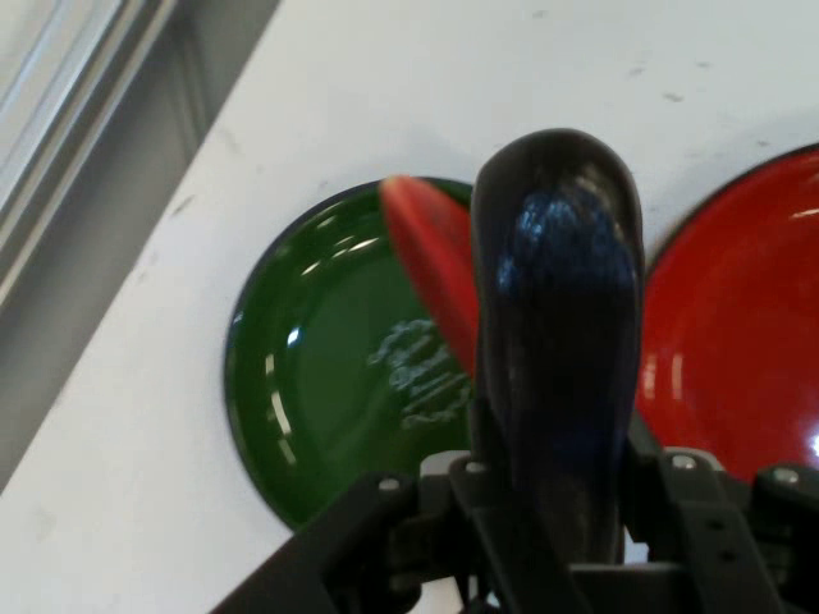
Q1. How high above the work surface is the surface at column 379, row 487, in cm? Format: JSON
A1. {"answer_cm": 31.4}

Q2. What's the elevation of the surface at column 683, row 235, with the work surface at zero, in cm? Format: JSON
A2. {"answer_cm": 3.6}

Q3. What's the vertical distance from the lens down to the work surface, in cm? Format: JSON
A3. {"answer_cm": 44.5}

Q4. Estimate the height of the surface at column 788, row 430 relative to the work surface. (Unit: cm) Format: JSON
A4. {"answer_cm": 0.0}

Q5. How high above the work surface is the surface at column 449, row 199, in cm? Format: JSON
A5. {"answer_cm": 4.4}

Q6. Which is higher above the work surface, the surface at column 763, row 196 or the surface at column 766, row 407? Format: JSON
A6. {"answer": "surface at column 763, row 196"}

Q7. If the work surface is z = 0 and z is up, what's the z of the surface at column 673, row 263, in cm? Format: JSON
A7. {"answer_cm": 3.1}

